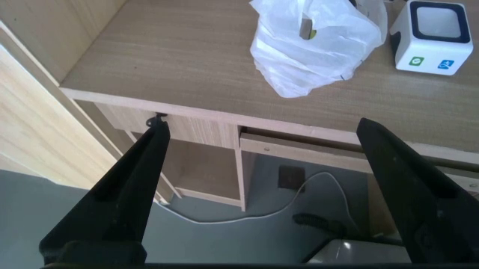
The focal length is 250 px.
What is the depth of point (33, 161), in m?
0.80
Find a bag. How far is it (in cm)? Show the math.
Location: (301, 63)
Opposite edges: (251, 48), (373, 48)
Apparent span = 373 - 251 = 122 px
Physical span ≈ 18.0 cm
Depth = focal length · physical span / apparent span = 250 · 18.0 / 122 = 36.9 cm
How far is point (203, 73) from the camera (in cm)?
44.0
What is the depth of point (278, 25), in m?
0.34
